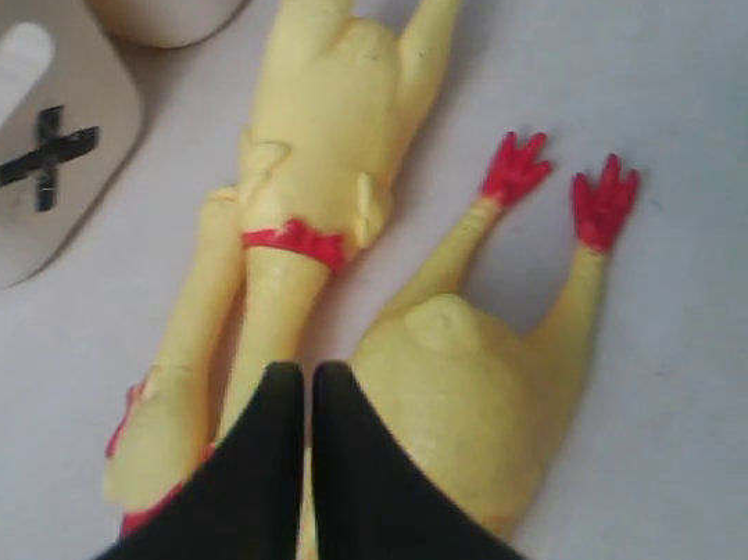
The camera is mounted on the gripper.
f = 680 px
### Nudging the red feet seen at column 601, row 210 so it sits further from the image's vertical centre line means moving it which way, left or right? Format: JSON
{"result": "right"}

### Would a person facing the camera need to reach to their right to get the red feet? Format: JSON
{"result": "no"}

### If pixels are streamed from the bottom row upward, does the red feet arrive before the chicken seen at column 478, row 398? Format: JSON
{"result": "no"}

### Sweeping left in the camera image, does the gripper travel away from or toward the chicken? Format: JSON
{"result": "away from"}

